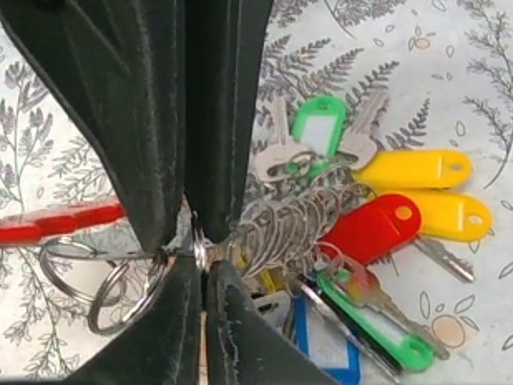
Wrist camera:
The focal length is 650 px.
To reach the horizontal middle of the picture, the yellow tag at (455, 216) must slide left.
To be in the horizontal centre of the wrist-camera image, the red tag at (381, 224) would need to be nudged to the left.
